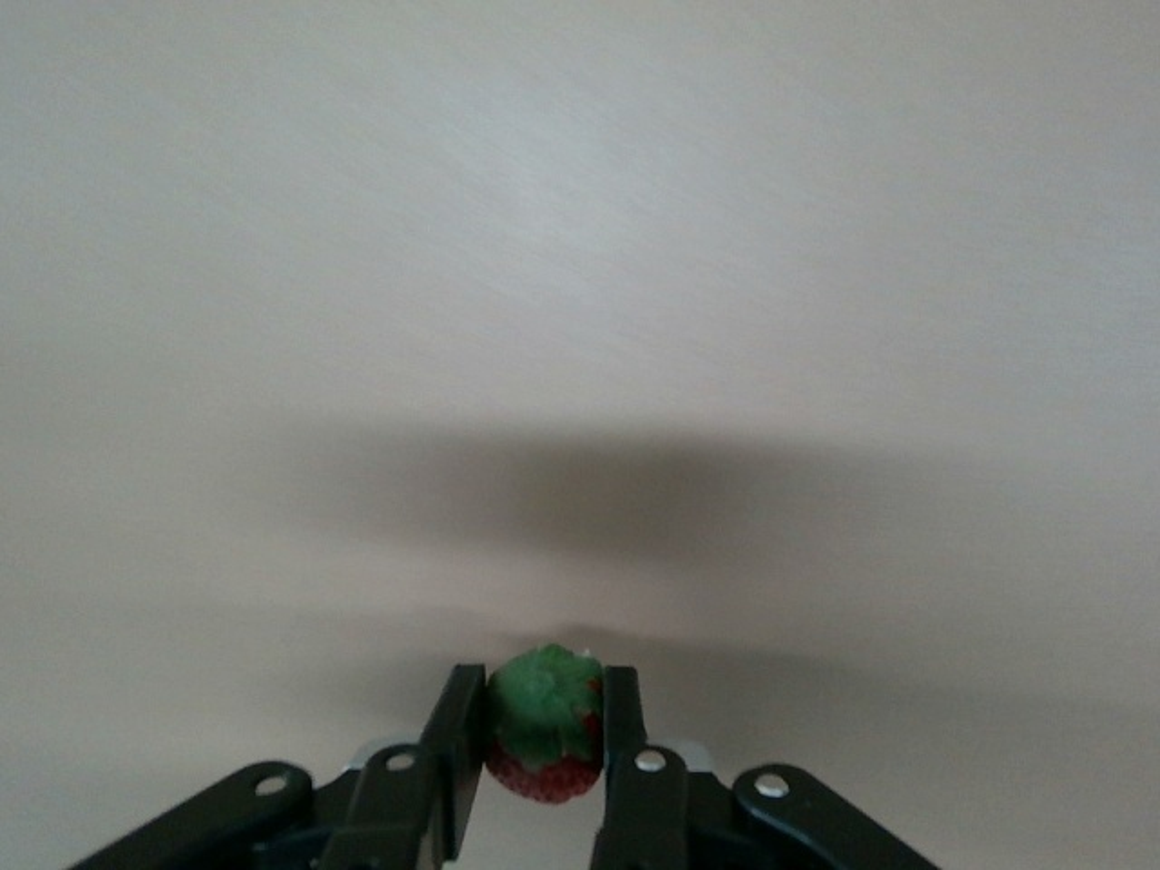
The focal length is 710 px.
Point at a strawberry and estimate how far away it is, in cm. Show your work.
Pixel: (546, 733)
Edge pixels: (543, 802), (547, 646)
Size in the image = sqrt((547 - 543)**2 + (802 - 646)**2) = 156 px
True size ~ 3.1 cm
Distance from the camera = focal length * true size / size in the image = 710 * 3.1 / 156 = 14.1 cm
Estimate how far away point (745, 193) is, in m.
0.169
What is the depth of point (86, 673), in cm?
19.6
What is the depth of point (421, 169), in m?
0.172
